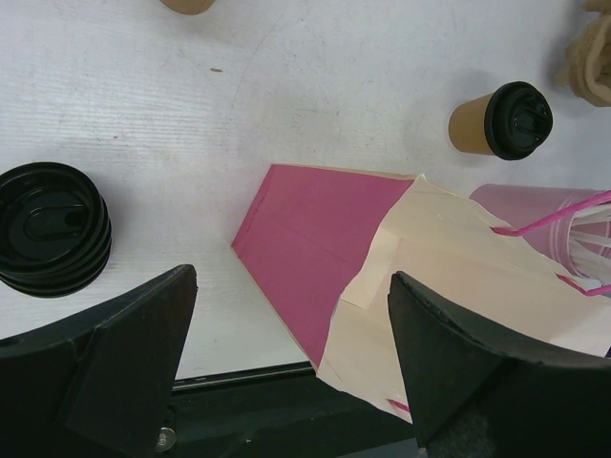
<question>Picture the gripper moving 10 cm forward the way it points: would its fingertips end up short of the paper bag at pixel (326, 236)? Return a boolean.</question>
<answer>false</answer>
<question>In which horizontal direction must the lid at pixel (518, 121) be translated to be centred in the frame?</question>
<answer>left</answer>
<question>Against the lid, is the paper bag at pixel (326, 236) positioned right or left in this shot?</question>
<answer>left</answer>
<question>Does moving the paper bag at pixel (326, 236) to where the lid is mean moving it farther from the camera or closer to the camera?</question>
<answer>farther</answer>
